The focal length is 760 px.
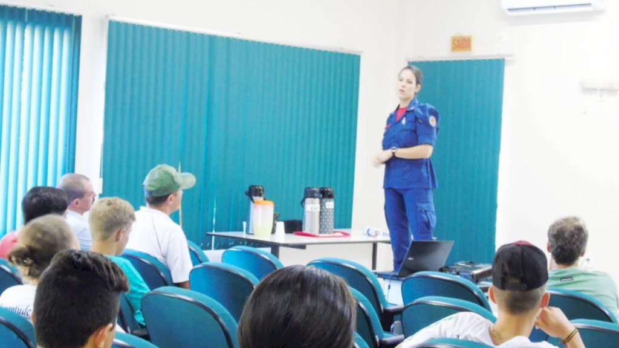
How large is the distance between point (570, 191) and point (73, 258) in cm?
577

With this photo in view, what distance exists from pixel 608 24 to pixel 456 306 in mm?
4737

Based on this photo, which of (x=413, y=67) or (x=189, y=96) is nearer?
(x=413, y=67)

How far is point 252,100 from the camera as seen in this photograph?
22.1 ft

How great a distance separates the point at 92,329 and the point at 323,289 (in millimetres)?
666

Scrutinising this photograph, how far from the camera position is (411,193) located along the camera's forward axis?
5.32 m

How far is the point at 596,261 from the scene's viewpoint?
6559 mm

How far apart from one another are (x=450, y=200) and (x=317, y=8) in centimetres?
225

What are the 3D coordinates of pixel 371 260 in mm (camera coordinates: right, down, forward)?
(599, 839, 7305)

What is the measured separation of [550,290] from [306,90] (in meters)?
4.32

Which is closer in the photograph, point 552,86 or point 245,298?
point 245,298

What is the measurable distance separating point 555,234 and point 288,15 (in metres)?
4.13

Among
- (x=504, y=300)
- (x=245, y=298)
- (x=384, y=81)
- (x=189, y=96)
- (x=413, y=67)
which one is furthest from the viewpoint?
(x=384, y=81)

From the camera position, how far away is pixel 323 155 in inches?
283

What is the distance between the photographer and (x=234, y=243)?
6660mm

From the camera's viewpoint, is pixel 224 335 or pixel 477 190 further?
pixel 477 190

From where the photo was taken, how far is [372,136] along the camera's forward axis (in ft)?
24.9

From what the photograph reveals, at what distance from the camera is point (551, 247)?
3523mm

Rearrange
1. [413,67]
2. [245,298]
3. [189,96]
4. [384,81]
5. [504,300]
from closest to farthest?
1. [504,300]
2. [245,298]
3. [413,67]
4. [189,96]
5. [384,81]

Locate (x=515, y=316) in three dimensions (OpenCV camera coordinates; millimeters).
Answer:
(606, 419, 2225)

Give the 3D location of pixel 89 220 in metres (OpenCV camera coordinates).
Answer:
(-0.96, 0.20, 3.30)

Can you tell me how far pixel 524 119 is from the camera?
7.02m

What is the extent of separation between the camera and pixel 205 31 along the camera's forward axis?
6.44 metres
